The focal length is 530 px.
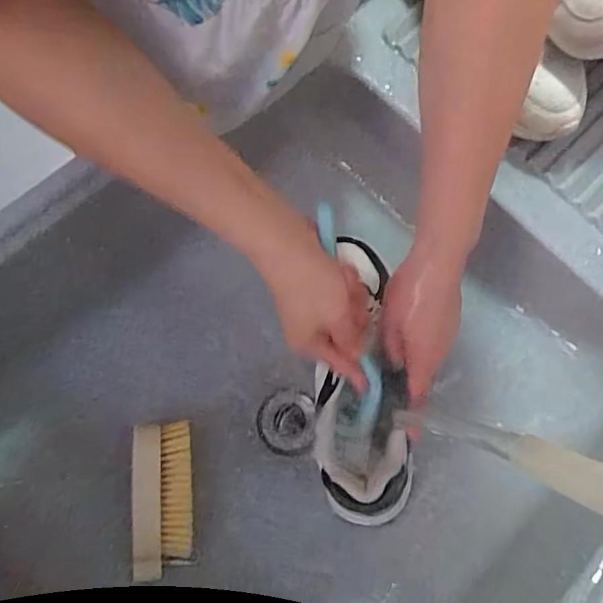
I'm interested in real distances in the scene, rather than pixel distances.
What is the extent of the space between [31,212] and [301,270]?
0.225 metres

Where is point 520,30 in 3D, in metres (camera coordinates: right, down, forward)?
(0.131, -0.162, 0.319)

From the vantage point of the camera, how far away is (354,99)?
53.0 cm

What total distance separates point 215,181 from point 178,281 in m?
0.243

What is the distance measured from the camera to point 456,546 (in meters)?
0.478

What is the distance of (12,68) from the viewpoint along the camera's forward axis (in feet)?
0.924

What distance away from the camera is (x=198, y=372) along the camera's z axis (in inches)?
22.26

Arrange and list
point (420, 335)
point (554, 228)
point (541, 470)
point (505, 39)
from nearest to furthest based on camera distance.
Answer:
point (541, 470)
point (505, 39)
point (420, 335)
point (554, 228)

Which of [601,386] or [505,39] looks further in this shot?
[601,386]

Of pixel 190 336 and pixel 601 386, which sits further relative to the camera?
pixel 190 336

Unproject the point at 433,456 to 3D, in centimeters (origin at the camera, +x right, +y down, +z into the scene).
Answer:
(13.1, 15.4, 52.8)

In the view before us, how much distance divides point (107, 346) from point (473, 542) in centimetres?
39.3

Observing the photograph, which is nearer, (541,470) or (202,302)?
(541,470)

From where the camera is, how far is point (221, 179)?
1.127 feet

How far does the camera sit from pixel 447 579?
1.526 feet

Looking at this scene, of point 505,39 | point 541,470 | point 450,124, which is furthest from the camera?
point 450,124

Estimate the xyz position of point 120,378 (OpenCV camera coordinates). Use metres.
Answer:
(-0.186, 0.079, 0.548)

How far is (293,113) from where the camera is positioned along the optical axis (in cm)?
54.9

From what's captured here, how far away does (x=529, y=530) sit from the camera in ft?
1.477

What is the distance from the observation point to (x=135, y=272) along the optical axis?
0.545 m

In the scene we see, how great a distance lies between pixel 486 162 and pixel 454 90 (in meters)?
0.054

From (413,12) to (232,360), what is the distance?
397 mm

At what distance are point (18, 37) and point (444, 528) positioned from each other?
495mm
